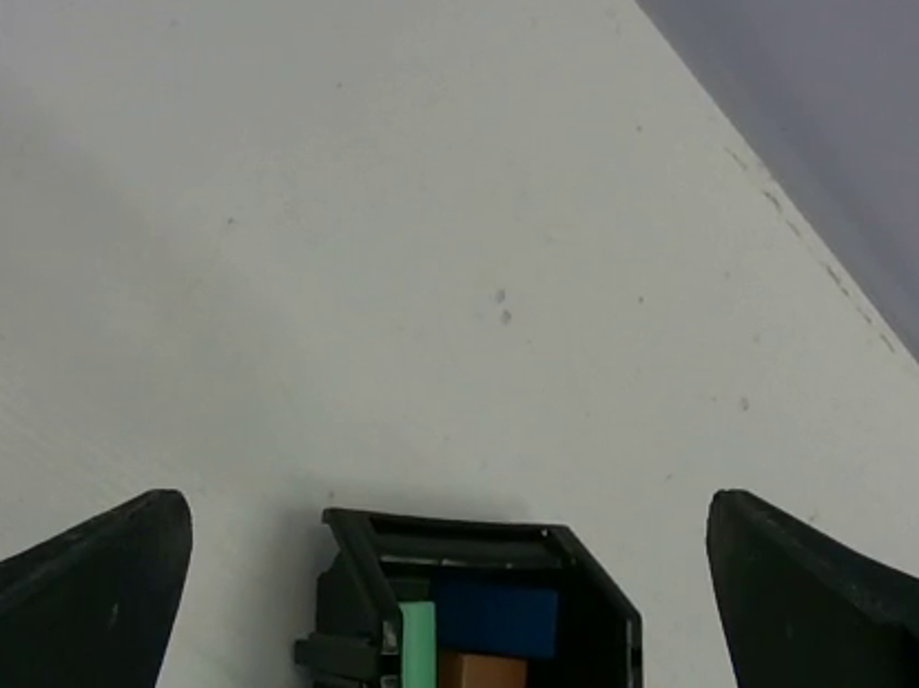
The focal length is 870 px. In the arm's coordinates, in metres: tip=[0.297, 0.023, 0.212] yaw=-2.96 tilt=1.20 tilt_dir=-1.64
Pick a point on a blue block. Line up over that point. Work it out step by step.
Blue block: at (486, 620)
Going straight down, the gripper lands at: (148, 607)
Error right in the picture ≈ 0.135 m
Error up in the picture ≈ 0.000 m
Picture right, in the arm's axes = (cos(yaw), sin(yaw)) = (cos(-2.96), sin(-2.96)) = (-0.984, -0.181)
Picture up, in the arm's axes = (-sin(yaw), cos(yaw)) = (0.181, -0.984)
Move = error right · picture right + error up · picture up = 0.135 · (-0.984, -0.181) + 0.000 · (0.181, -0.984) = (-0.133, -0.024) m
Goal = tip + move = (0.297, 0.023) + (-0.133, -0.024) = (0.164, -0.001) m
Length of the move = √((-0.133)² + (-0.024)²) = 0.135 m
Already lined up (within 0.02 m)? 0.135 ≥ 0.02, so no
